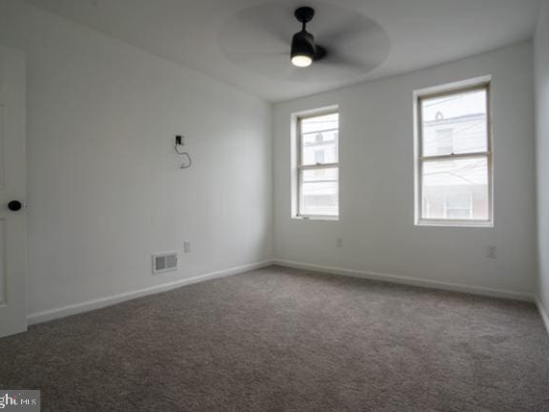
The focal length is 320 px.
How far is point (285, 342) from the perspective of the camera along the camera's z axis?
218 cm

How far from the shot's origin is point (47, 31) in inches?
103

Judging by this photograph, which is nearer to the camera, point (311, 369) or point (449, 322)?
point (311, 369)

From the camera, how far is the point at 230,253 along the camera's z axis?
4.26 m

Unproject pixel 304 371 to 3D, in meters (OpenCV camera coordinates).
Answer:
(0.17, 0.93, 1.80)

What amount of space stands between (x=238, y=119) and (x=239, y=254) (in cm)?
185

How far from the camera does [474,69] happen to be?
3.28 m

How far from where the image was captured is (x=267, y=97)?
15.4 feet

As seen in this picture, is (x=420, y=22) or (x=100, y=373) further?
(x=420, y=22)

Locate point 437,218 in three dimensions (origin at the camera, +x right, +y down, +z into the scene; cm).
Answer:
(189, 14, 364)

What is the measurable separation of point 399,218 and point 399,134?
999 mm

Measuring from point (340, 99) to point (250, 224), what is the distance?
6.95 ft

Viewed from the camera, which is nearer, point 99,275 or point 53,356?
point 53,356

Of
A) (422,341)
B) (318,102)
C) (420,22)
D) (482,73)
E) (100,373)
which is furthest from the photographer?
(318,102)

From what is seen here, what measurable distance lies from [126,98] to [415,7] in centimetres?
270

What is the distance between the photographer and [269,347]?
210 centimetres

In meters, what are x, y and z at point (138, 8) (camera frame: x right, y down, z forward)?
(-1.08, -1.57, 2.56)

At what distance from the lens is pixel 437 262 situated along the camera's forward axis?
11.5ft

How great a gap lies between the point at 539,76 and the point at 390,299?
2.30 m

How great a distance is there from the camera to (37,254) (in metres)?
2.57

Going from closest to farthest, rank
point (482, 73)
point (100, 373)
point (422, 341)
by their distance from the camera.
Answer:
point (100, 373) → point (422, 341) → point (482, 73)

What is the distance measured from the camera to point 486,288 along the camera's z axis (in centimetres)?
322

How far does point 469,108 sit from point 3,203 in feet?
14.3
